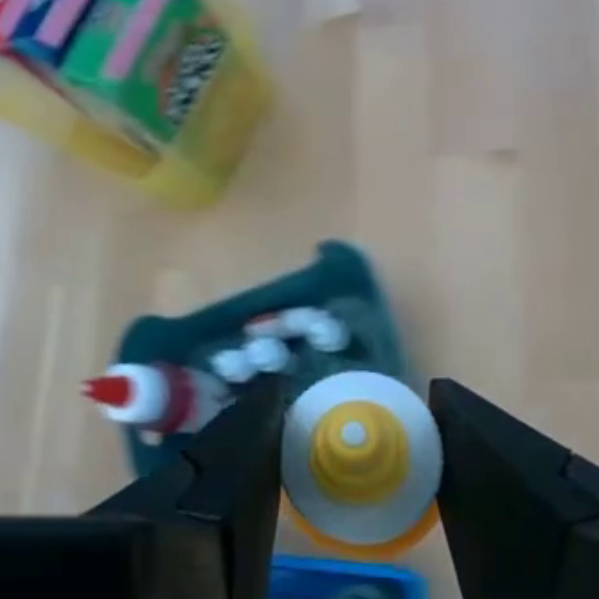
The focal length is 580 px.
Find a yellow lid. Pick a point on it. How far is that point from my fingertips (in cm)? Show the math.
Where the fingertips would meet: pixel (352, 404), depth ≈ 11.0 cm
Yellow lid: pixel (358, 443), depth ≈ 8.6 cm
Ahead = object depth − fingertip depth = 8.6 − 11.0 = -2.4 cm
Right of the fingertips ≈ -0.1 cm
Down from the fingertips ≈ 0.2 cm
Distance = √(ahead² + right² + down²) = √((-2.4)² + (-0.1)² + 0.2²) = 2.4 cm
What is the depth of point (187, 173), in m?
0.364
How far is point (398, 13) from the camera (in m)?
0.379
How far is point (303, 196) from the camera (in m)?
0.373
